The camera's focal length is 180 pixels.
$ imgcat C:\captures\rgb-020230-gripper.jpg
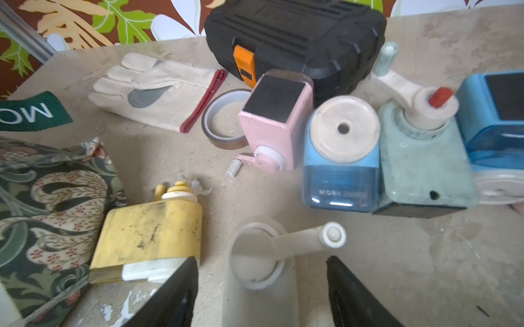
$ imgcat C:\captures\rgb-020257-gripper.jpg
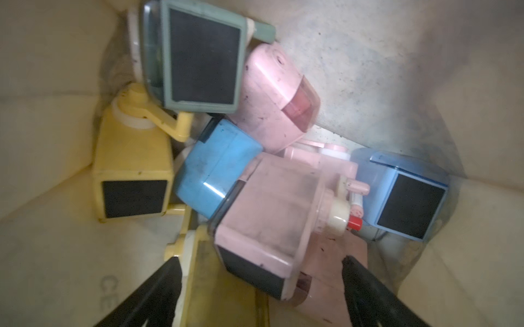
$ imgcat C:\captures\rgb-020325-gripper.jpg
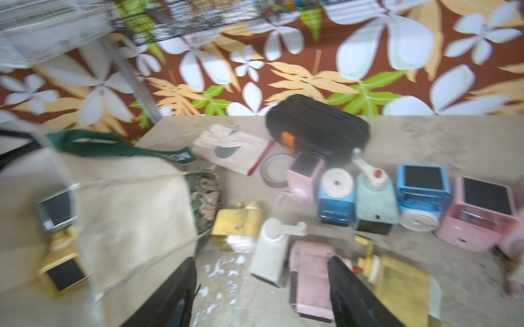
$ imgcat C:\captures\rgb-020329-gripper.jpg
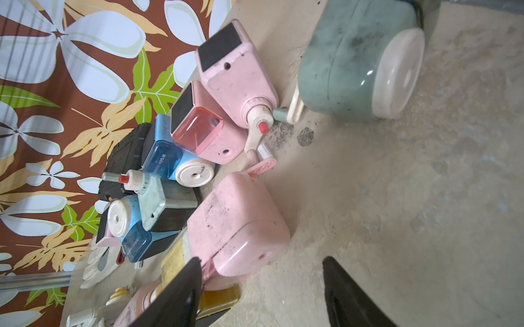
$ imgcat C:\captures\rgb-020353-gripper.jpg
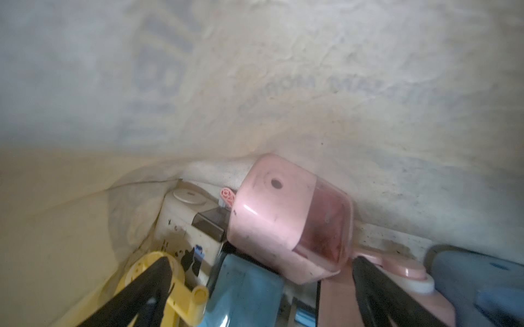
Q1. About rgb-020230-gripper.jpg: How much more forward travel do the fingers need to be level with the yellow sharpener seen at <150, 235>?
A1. about 0.052 m

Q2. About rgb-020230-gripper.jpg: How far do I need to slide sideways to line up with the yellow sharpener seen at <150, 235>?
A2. left 0.096 m

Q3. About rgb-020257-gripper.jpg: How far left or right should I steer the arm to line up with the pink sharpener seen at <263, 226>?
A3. right 0.001 m

